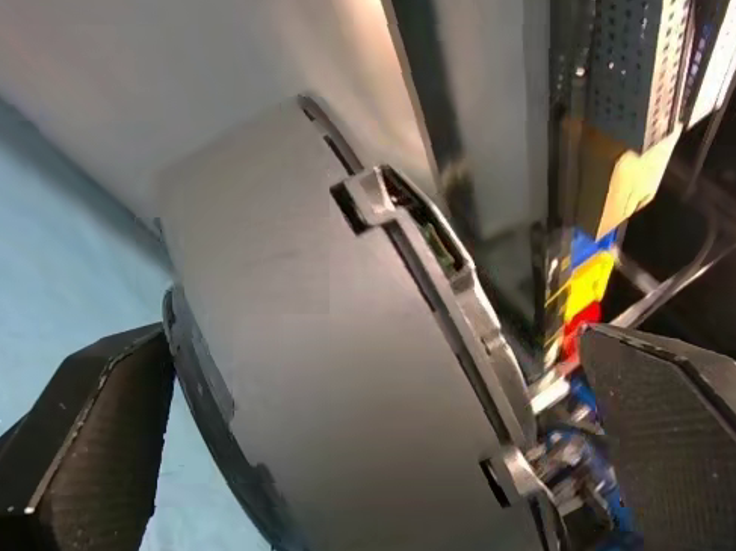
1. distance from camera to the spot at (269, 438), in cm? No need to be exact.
7
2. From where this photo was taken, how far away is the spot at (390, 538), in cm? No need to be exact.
8
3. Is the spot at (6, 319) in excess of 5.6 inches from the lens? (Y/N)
Y
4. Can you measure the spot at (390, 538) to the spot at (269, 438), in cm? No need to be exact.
2
